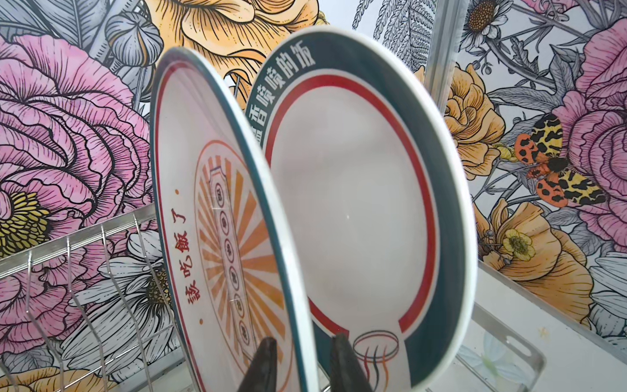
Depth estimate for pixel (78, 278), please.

Approximately 36 centimeters.

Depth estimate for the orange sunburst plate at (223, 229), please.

Approximately 16 centimeters.

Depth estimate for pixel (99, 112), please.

Approximately 31 centimeters.

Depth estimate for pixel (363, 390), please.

Approximately 7 centimeters.

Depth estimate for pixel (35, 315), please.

Approximately 35 centimeters.

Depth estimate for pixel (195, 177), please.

Approximately 17 centimeters.

